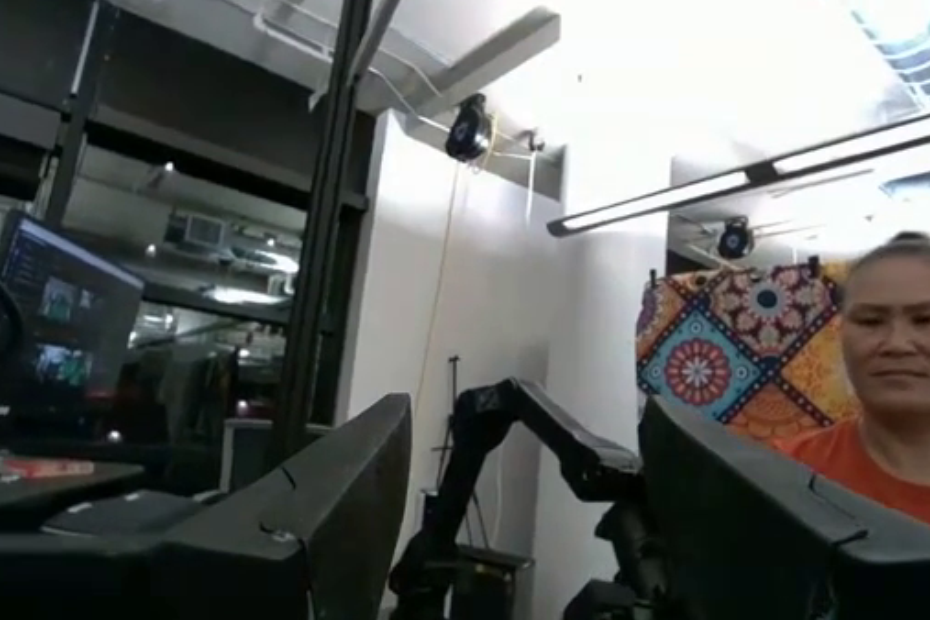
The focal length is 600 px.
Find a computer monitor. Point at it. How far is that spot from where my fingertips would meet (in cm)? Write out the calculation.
Where the fingertips would meet: pixel (533, 421), depth ≈ 11.0 cm
Computer monitor: pixel (76, 294), depth ≈ 133.5 cm
Ahead = object depth - fingertip depth = 133.5 - 11.0 = 122.5 cm
Right of the fingertips ≈ -92.0 cm
Down from the fingertips ≈ -7.0 cm
Total distance = √(ahead² + right² + down²) = √(122.5² + (-92.0)² + (-7.0)²) = 153.4 cm
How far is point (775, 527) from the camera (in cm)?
6.6
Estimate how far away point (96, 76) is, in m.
3.09
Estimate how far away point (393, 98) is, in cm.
374.5
